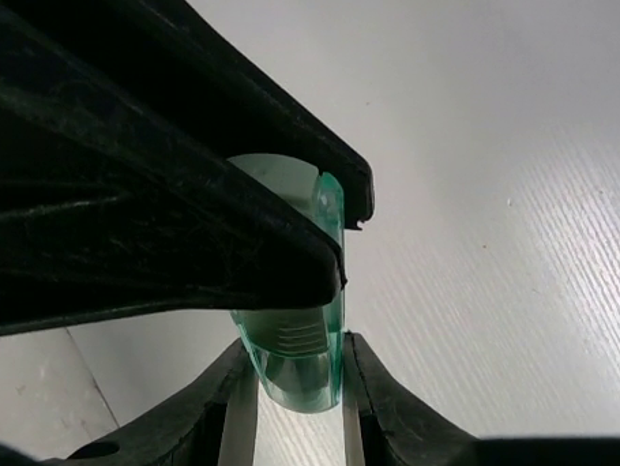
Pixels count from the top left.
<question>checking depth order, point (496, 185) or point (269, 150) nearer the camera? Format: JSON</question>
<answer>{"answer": "point (269, 150)"}</answer>
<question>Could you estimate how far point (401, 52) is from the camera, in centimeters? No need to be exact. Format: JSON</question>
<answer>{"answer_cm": 31}</answer>
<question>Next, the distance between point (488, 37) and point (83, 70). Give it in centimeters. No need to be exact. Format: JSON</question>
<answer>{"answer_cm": 28}</answer>
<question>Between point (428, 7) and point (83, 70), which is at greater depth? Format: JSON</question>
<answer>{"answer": "point (428, 7)"}</answer>
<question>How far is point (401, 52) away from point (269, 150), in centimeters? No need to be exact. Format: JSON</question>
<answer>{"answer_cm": 24}</answer>
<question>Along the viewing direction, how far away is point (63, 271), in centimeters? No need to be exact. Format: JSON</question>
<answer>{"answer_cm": 8}</answer>
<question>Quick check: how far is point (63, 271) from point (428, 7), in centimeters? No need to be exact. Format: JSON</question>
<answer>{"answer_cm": 28}</answer>
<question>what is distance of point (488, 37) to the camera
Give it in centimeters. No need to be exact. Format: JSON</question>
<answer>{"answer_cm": 30}</answer>
